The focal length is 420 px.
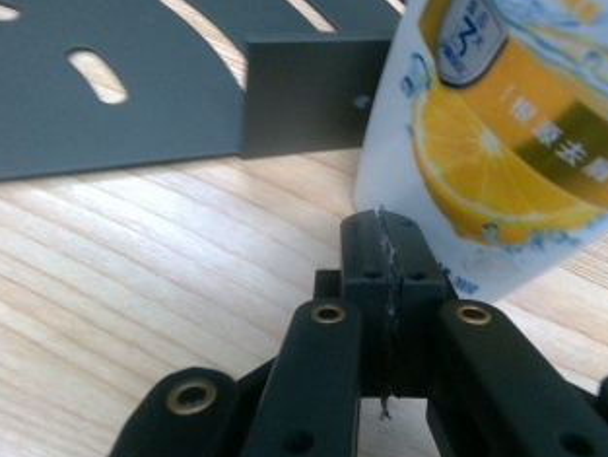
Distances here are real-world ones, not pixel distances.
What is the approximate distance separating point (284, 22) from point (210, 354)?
0.123 m

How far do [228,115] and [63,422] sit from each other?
8.9 cm

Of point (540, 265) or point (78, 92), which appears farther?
point (78, 92)

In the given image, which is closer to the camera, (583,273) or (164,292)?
(164,292)

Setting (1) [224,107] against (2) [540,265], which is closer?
(2) [540,265]

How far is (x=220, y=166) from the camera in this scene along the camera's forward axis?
123 millimetres

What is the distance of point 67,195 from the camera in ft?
0.365

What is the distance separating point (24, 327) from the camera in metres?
0.094

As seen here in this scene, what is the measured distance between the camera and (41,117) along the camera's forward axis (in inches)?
4.70

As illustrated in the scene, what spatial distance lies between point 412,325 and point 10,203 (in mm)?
100

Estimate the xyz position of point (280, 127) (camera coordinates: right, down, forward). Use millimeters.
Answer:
(-6, -28, 119)

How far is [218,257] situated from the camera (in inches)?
4.30

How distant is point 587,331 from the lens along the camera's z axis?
11.5 centimetres

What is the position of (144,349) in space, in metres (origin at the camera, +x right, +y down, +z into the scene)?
(-0.035, 0.027, 0.096)

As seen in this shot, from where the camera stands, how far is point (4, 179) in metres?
0.109

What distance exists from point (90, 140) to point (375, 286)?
89 mm

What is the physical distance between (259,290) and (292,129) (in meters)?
0.047

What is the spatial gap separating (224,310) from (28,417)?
0.043m

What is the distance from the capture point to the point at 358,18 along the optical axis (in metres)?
0.167

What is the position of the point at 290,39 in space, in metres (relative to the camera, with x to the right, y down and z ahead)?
(-0.003, -0.043, 0.096)

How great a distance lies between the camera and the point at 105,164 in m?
0.115
